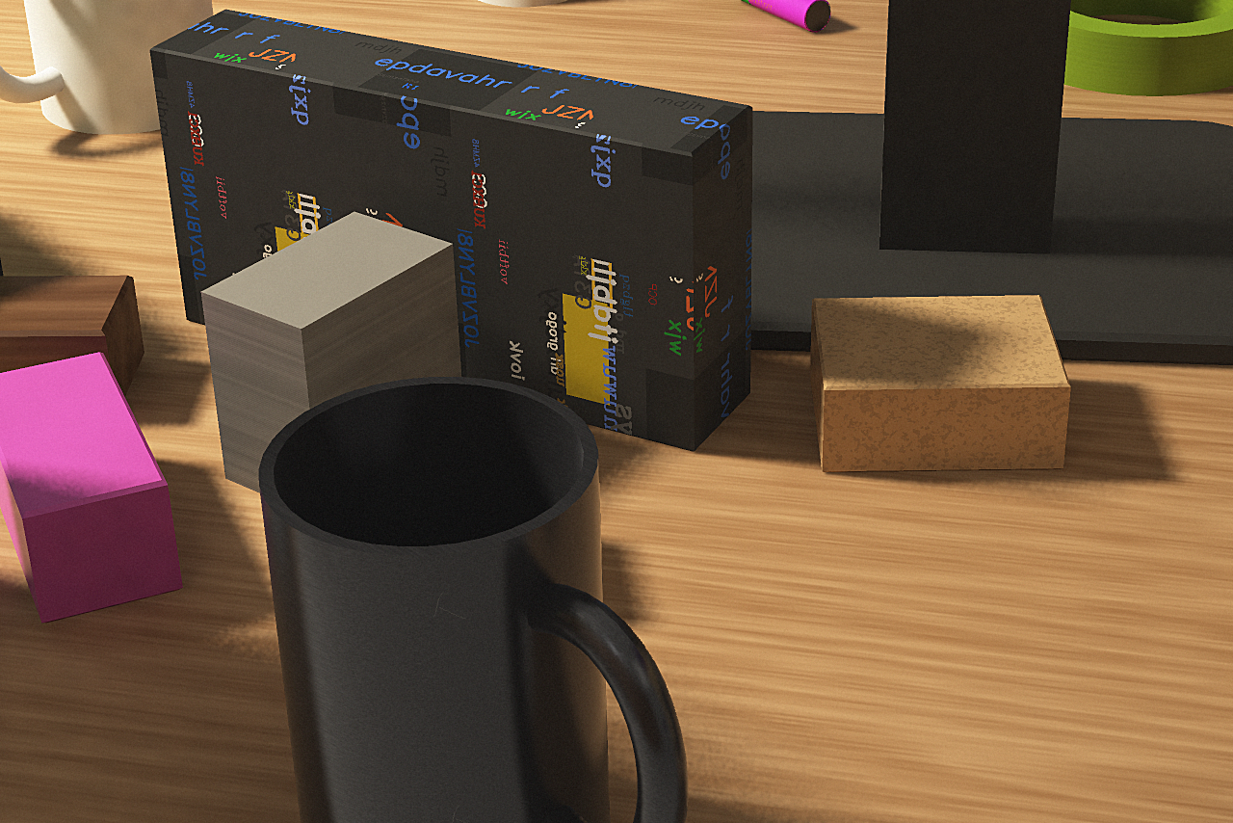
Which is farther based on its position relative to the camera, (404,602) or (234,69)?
(234,69)

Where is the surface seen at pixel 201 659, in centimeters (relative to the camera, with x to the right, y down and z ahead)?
(-10.4, 6.2, 56.1)

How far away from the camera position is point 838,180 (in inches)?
30.55

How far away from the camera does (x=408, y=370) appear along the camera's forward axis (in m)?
0.627

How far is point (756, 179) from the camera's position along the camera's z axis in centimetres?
77.8

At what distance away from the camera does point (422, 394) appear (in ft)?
1.567

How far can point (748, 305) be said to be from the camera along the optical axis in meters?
0.652

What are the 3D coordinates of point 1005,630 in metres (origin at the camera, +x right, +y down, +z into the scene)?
(0.098, 0.055, 0.564)

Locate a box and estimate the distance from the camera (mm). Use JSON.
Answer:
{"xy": [937, 384], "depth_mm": 616}

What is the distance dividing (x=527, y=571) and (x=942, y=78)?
322mm

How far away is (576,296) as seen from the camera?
0.635m

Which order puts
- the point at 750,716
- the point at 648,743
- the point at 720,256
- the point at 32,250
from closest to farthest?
the point at 648,743, the point at 750,716, the point at 720,256, the point at 32,250

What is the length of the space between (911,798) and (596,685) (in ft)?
0.293

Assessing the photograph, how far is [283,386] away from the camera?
600 millimetres

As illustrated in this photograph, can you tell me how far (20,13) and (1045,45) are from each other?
19.12 inches

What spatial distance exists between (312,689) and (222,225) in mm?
273

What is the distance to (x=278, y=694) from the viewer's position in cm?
54.8

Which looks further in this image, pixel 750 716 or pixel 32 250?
pixel 32 250
